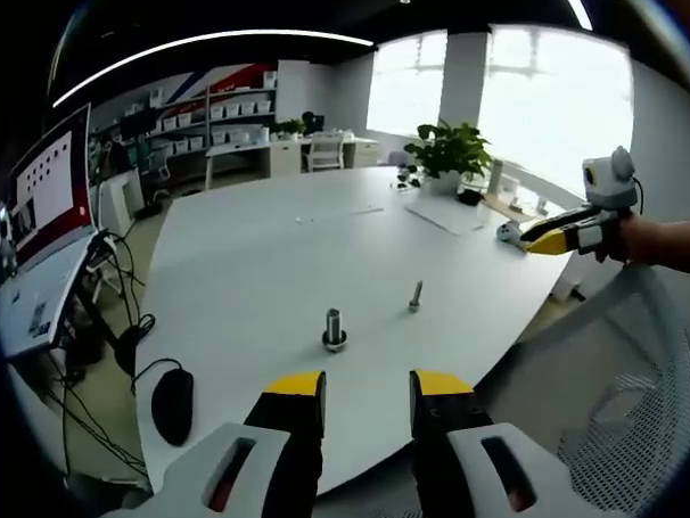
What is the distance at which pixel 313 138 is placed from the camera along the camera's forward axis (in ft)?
9.907

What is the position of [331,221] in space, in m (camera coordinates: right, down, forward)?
(-0.039, -0.111, 0.705)

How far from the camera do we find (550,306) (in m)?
1.497

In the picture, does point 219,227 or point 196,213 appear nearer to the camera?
point 219,227

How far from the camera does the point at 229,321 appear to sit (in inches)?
14.35

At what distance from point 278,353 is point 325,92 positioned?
21.235 feet

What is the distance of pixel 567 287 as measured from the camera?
5.083ft

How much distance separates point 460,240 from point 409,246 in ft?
0.592

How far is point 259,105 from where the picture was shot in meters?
4.507

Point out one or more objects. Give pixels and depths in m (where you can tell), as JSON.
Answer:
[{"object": "thin threaded stud", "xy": [415, 297], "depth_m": 0.402}, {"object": "potted plant", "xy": [450, 148], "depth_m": 0.927}, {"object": "white round table", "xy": [247, 251], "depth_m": 0.554}, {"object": "black mouse", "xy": [172, 403]}]

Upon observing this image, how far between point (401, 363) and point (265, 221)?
0.561m

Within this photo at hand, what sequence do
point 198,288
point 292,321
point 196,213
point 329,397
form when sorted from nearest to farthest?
point 329,397, point 292,321, point 198,288, point 196,213

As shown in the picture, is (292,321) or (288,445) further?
(292,321)

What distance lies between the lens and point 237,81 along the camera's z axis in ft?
13.831

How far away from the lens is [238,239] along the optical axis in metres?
0.599

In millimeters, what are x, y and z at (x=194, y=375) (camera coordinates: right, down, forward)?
(-223, 165, 269)

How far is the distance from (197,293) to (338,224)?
0.420m

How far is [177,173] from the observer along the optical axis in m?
4.293
